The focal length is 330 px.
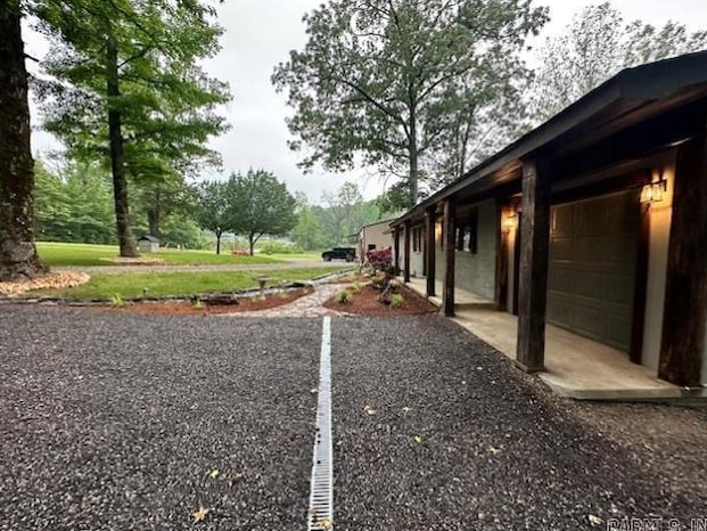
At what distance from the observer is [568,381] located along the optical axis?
9.70ft

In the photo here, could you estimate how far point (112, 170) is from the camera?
13.7 m

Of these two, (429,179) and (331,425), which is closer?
(331,425)

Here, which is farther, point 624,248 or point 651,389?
point 624,248

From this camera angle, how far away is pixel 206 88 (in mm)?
13484

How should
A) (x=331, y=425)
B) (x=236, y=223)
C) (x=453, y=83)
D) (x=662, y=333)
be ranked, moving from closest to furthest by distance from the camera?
(x=331, y=425), (x=662, y=333), (x=453, y=83), (x=236, y=223)

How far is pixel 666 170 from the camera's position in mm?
2999

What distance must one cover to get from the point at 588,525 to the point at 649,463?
0.82 metres

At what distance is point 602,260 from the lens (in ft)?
13.2

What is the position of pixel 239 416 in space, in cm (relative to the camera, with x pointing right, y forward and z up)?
(-88, 256, -117)

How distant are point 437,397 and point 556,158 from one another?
286cm

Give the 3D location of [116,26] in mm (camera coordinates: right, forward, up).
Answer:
(-6554, 9281, 6596)

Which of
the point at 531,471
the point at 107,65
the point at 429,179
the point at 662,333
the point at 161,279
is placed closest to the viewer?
the point at 531,471

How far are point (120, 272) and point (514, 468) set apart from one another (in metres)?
11.5

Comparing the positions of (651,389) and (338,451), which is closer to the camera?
(338,451)

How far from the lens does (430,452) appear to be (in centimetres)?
211

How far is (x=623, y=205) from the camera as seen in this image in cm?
368

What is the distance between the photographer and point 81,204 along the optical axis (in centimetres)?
3151

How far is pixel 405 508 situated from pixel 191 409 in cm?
186

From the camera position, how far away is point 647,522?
1.57 meters

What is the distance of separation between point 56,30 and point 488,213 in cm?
1092

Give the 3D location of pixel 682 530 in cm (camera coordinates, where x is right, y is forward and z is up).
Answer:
(155, 153, -124)

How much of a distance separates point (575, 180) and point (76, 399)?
586 centimetres
